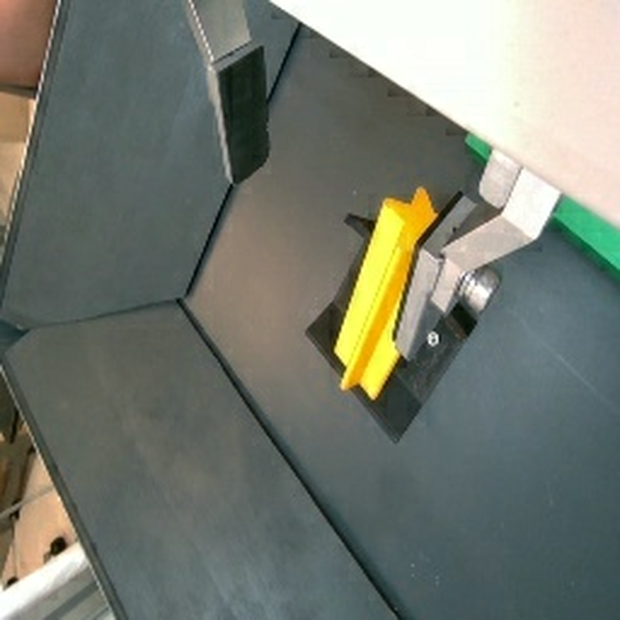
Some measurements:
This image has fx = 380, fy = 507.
Input: How much farther off is the point at 139,398 than the point at 364,226? (Unit: inches) A rough figure will do.
Output: 6in.
Input: Say whether the point at 374,313 sits closer to the lens than the point at 250,555 does. Answer yes or no.
Output: Yes.
Input: Which is the closer of the two, the point at 286,131 or the point at 245,73?
Output: The point at 245,73.
Input: Estimate the distance from the camera to the point at 291,284. (Unit: inches) A rough figure will do.
Output: 17in.
